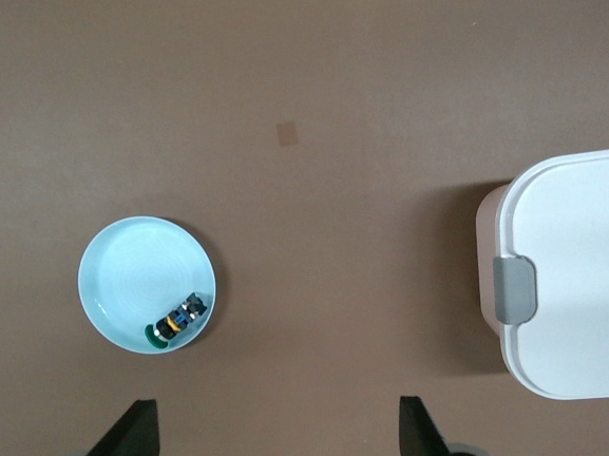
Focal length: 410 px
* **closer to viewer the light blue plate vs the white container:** The white container.
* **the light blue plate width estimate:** 18.4 cm.
